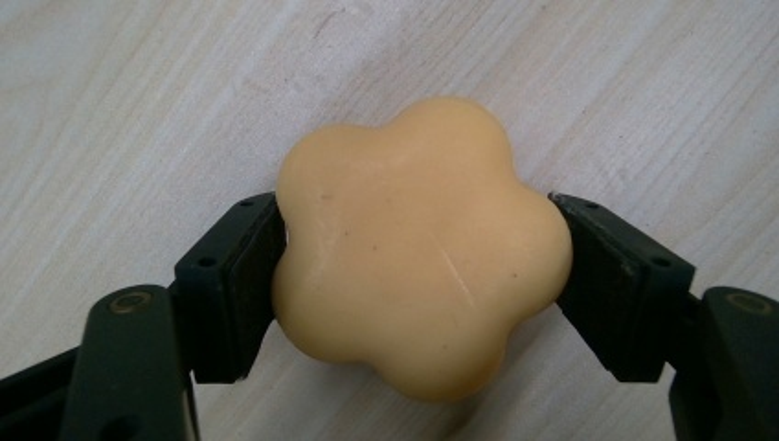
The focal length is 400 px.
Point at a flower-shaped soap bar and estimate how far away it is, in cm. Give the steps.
Pixel: (425, 261)
Edges: (415, 397), (430, 100)
Apparent span = √((430 − 415)² + (397 − 100)²) = 297 px
True span ≈ 5.9 cm
Distance = focal length × true span ÷ apparent span = 400 × 5.9 ÷ 297 = 7.9 cm
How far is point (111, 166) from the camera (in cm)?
11.5
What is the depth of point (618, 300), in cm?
7.3
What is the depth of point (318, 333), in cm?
7.5
